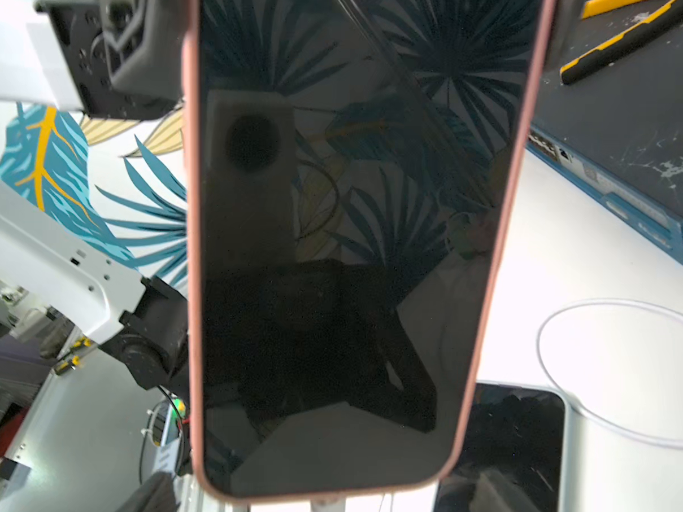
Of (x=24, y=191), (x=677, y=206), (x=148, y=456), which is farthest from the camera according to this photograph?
(x=24, y=191)

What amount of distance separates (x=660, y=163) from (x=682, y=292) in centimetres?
8.5

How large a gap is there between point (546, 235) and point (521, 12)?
312 mm

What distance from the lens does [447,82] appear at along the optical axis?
7.9 cm

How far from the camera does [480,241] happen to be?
3.53 inches

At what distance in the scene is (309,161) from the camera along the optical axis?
7.8 cm

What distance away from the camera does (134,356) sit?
0.366 meters

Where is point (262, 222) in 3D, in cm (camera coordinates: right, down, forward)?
(-1.7, -0.6, 7.9)

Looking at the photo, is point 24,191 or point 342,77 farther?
point 24,191

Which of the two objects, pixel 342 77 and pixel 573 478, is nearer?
pixel 342 77

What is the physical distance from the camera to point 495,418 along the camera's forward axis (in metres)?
0.262

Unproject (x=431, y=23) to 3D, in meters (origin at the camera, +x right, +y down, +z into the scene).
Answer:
(0.017, -0.041, 0.075)

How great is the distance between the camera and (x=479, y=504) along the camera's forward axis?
0.093 metres

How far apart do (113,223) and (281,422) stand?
712mm

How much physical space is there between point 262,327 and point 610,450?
24.4 centimetres

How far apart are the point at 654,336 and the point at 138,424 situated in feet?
1.889

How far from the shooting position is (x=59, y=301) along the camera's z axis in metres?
0.338

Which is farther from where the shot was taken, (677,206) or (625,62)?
(625,62)

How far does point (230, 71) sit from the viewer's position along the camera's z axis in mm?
70

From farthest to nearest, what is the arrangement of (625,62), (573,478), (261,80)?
(625,62)
(573,478)
(261,80)

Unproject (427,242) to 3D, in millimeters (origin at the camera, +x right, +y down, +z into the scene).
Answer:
(19, -3, 87)

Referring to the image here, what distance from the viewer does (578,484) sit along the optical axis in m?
0.224

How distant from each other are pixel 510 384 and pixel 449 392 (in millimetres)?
215
